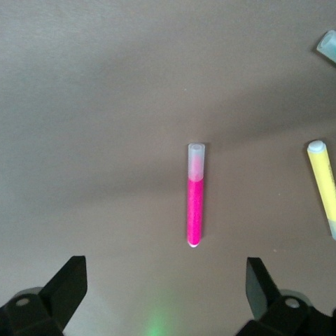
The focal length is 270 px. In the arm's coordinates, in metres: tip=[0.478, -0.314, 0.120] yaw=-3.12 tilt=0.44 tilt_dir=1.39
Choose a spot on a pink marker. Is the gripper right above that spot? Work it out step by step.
Pink marker: pixel (195, 197)
Where the gripper would land: (184, 170)
Offset right in the picture ≈ 0.011 m
Offset up in the picture ≈ -0.025 m
Picture right, in the arm's axes = (cos(yaw), sin(yaw)) = (cos(-3.12), sin(-3.12)) = (-1.000, -0.022)
Picture up, in the arm's axes = (-sin(yaw), cos(yaw)) = (0.022, -1.000)
Move = offset right × picture right + offset up × picture up = 0.011 × (-1.000, -0.022) + (-0.025) × (0.022, -1.000) = (-0.012, 0.025) m
New position = tip + move = (0.478, -0.314) + (-0.012, 0.025) = (0.466, -0.289) m
Distance to move = √((-0.012)² + 0.025²) = 0.028 m
Lined up (within 0.02 m)? 0.028 ≥ 0.02, so no
